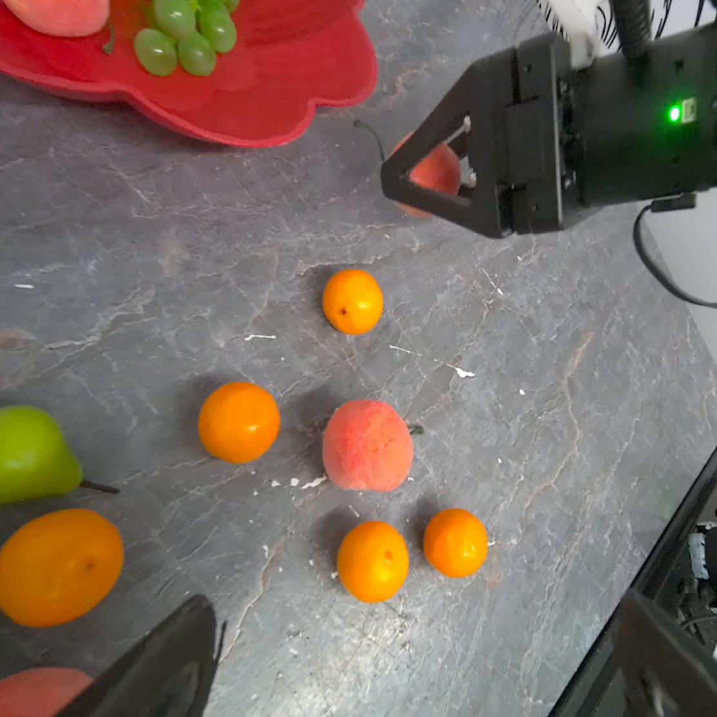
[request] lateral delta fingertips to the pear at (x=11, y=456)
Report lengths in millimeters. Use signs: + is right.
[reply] -126
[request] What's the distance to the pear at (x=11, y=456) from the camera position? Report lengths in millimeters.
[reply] 134
